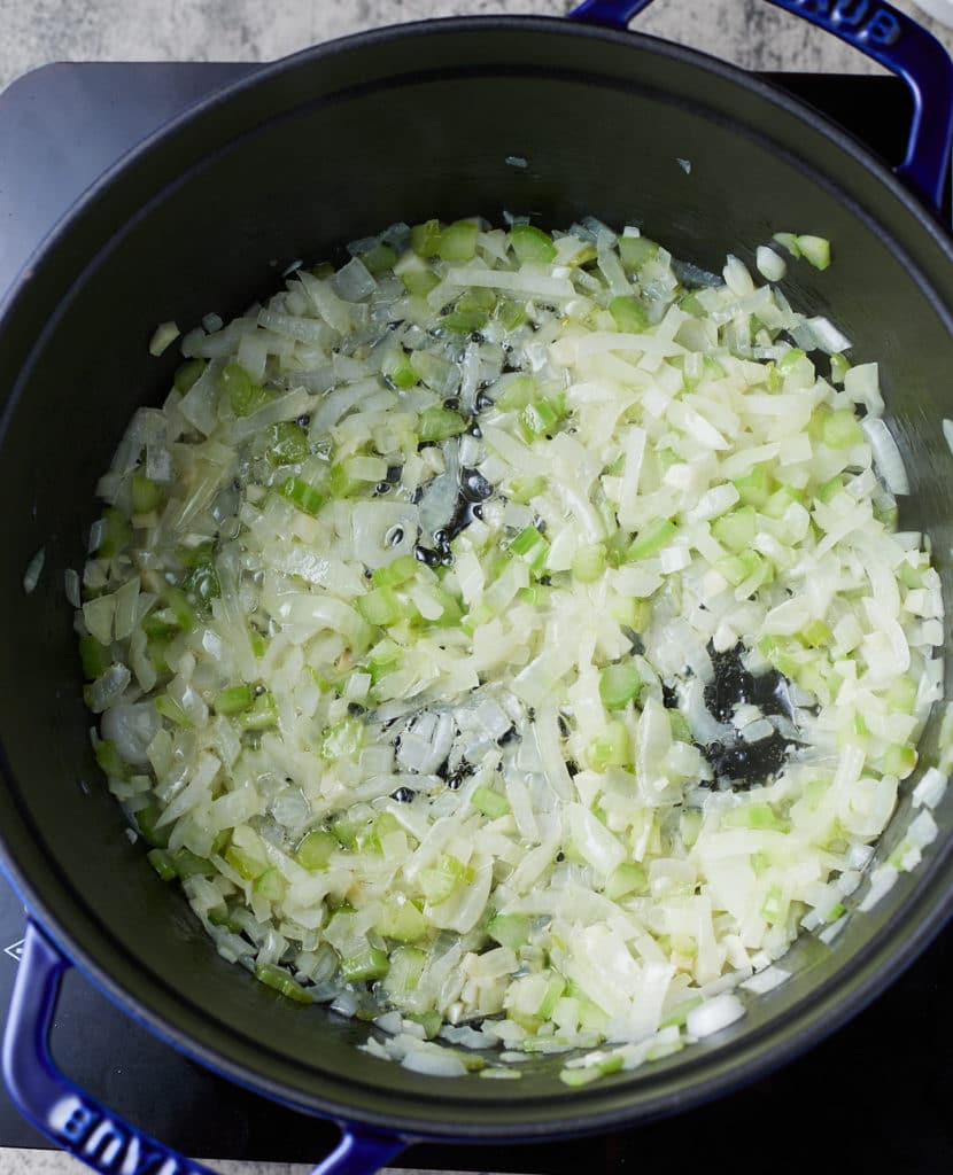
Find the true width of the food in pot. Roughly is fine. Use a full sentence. To fit around the food in pot, the fingers should spread 21 cm.
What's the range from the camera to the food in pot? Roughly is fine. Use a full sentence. The distance between the camera and the food in pot comes out to 43 cm.
